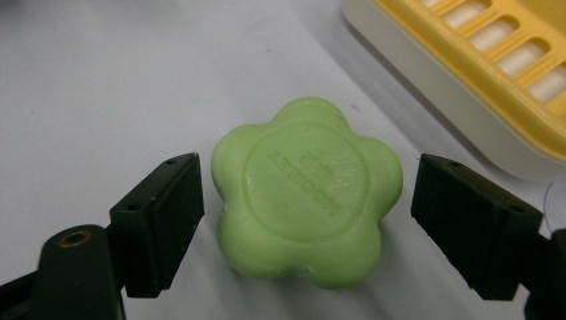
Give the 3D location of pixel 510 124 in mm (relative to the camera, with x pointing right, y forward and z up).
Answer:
(79, 99, 12)

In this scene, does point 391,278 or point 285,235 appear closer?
point 285,235

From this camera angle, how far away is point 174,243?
74 millimetres

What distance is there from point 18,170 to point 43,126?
0.023 meters

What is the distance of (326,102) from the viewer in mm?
104

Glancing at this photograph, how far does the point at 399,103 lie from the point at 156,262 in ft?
0.398

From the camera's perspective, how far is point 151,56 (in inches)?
5.96

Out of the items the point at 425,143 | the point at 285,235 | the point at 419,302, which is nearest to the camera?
the point at 285,235

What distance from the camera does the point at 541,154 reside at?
0.096 m

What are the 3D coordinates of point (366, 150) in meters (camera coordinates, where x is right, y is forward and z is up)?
(0.027, 0.092, 0.003)

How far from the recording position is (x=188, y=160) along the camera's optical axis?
86mm

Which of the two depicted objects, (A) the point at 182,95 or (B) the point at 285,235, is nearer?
(B) the point at 285,235

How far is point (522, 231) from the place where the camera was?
63 millimetres

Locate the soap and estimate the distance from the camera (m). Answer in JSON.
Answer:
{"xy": [307, 194], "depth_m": 0.087}

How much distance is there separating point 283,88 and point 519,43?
4.53 inches

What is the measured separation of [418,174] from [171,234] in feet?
0.247

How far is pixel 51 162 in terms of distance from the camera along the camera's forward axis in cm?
13.1

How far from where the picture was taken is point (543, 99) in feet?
0.425
